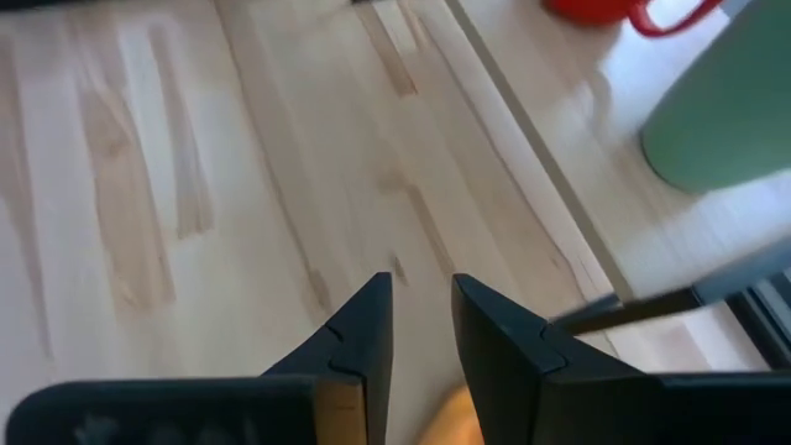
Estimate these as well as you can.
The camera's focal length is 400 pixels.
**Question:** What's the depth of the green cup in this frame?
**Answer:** Somewhere near 7.2 in.

